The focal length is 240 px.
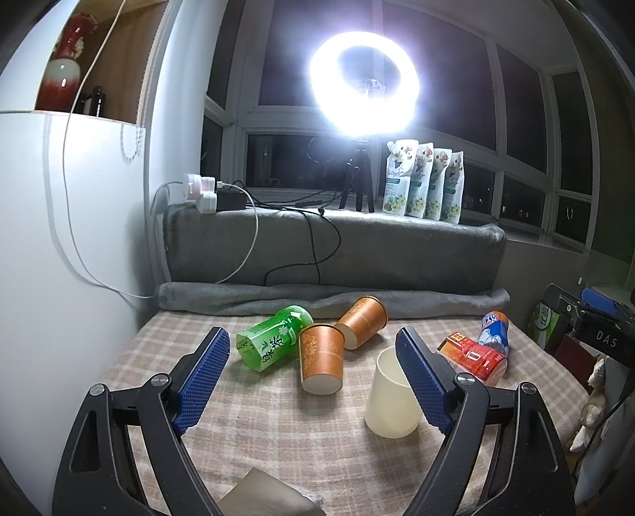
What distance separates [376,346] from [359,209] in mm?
321

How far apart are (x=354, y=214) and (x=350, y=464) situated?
0.440 m

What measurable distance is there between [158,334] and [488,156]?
5.911 feet

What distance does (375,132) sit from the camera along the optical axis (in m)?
0.518

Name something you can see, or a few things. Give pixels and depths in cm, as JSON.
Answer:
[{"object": "cream cup", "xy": [393, 397], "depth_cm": 20.5}]

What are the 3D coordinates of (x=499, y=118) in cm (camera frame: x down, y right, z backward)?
(-97.8, 125.0, -106.1)

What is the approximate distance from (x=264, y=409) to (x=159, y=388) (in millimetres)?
244

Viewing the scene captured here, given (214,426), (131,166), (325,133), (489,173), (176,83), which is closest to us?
(214,426)

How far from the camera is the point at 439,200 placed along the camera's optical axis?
0.642 metres

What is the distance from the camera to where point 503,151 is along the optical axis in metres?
1.129

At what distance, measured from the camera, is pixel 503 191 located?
4.023 feet

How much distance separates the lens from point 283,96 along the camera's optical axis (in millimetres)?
1032

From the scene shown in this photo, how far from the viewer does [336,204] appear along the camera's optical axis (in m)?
0.608

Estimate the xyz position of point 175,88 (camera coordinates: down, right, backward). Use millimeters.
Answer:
(-457, -358, -436)

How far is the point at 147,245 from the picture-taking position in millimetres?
471

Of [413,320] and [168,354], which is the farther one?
[413,320]

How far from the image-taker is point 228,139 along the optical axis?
1.043 m

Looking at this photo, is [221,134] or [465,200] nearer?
[221,134]
